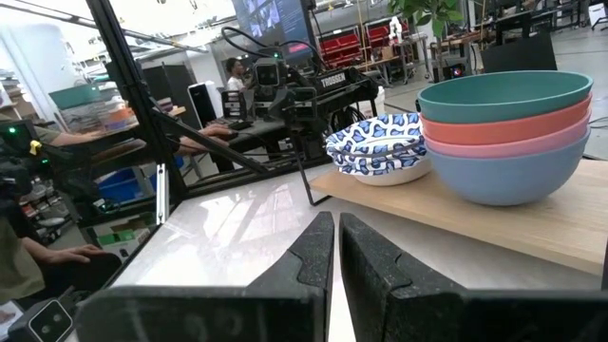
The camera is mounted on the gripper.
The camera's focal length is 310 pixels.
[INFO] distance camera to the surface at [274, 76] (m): 0.621
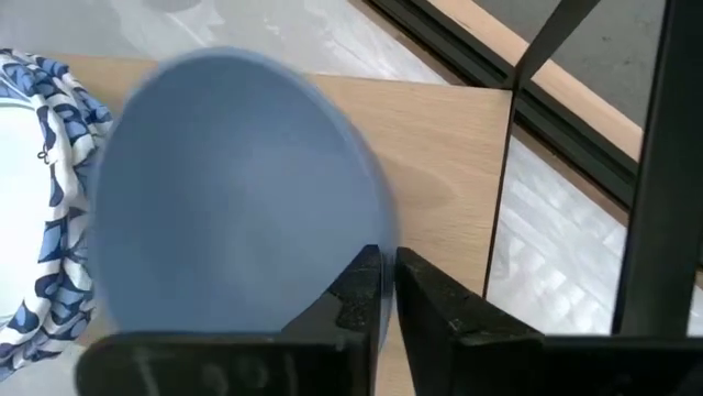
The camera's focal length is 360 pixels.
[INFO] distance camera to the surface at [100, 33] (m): 0.310
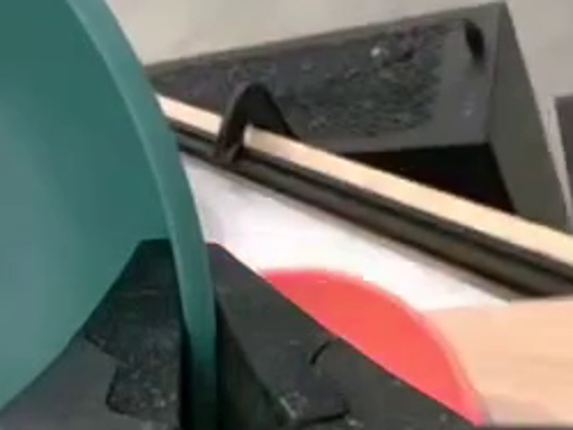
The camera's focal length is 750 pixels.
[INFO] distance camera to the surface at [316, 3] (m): 2.252
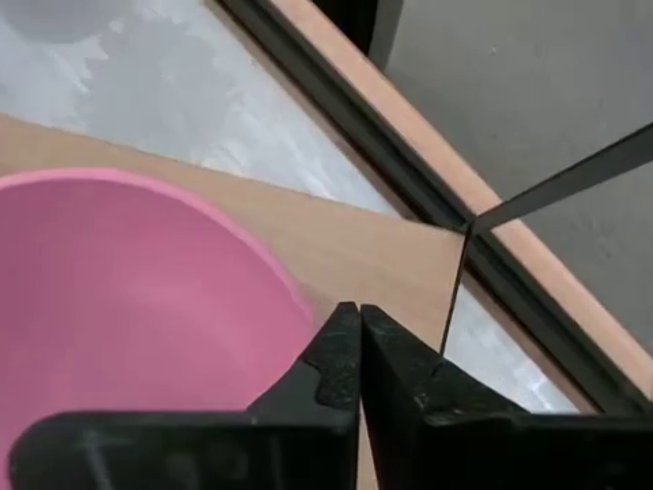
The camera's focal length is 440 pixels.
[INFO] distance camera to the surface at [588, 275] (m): 1.148
